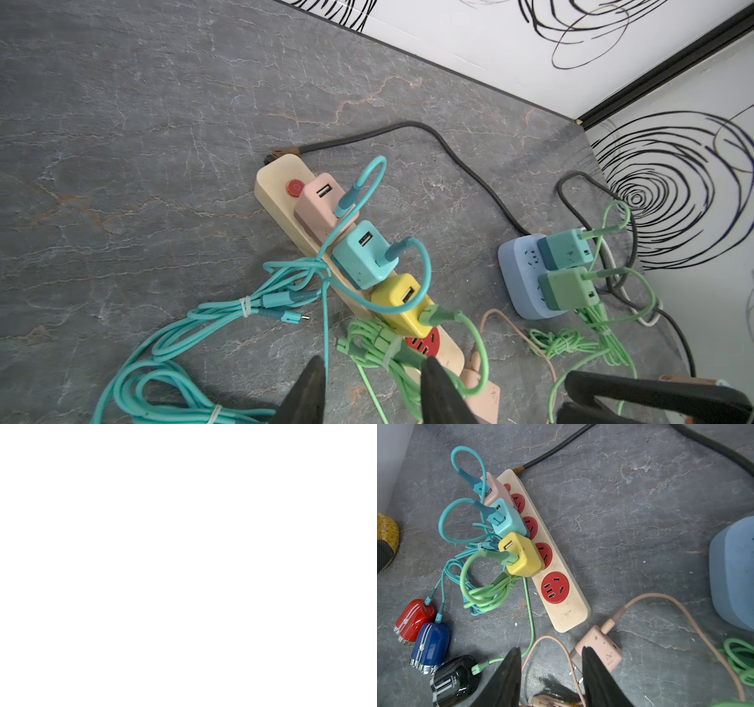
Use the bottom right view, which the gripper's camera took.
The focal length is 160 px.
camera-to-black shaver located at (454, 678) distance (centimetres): 21.0
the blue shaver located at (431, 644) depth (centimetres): 23.5
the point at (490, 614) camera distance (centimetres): 24.8
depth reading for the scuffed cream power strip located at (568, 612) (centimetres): 18.9
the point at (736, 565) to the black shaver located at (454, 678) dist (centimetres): 34.8
